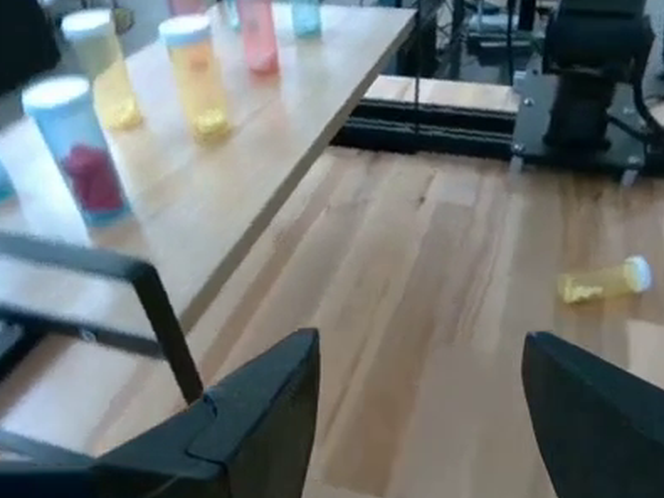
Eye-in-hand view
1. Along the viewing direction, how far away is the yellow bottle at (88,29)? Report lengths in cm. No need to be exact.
29
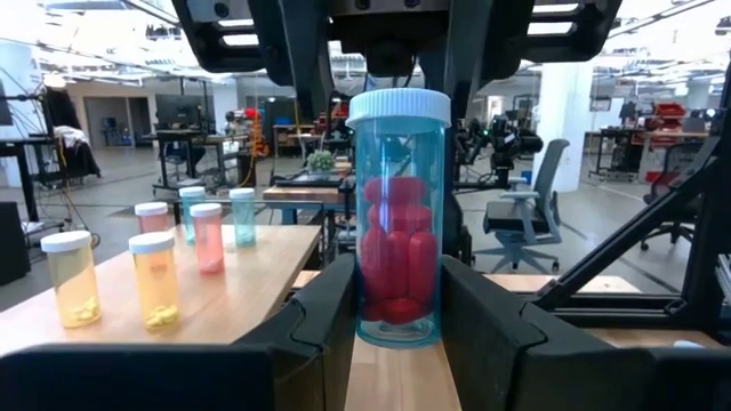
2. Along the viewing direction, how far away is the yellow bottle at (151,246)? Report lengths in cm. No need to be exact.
23
